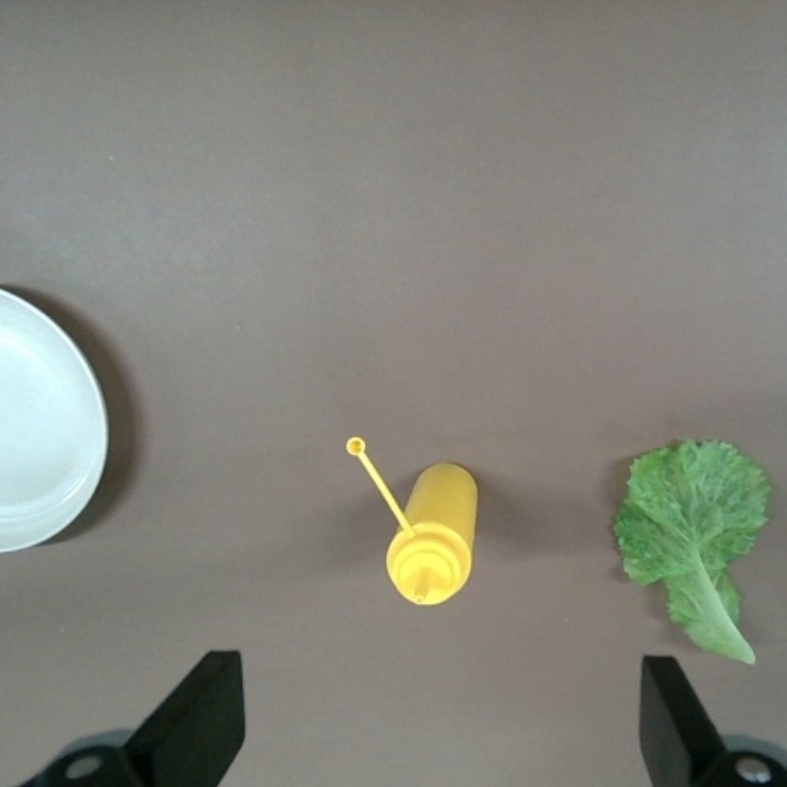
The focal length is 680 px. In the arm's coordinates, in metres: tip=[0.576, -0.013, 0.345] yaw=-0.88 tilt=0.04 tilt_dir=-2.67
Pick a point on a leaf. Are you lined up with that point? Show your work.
Leaf: at (693, 508)
Going straight down, the gripper lands at: (477, 431)
Error right in the image ≈ 0.157 m
Error up in the image ≈ -0.057 m
Image right, in the arm's axes = (cos(yaw), sin(yaw)) = (cos(-0.88), sin(-0.88)) = (0.637, -0.771)
Image up, in the arm's axes = (-sin(yaw), cos(yaw)) = (0.771, 0.637)
Move = error right × image right + error up × image up = 0.157 × (0.637, -0.771) + (-0.057) × (0.771, 0.637) = (0.056, -0.157) m
Target = tip + move = (0.576, -0.013) + (0.056, -0.157) = (0.632, -0.170) m
Length of the move = √(0.056² + (-0.157)²) = 0.167 m
Lined up (within 0.02 m)? 0.167 ≥ 0.02, so no
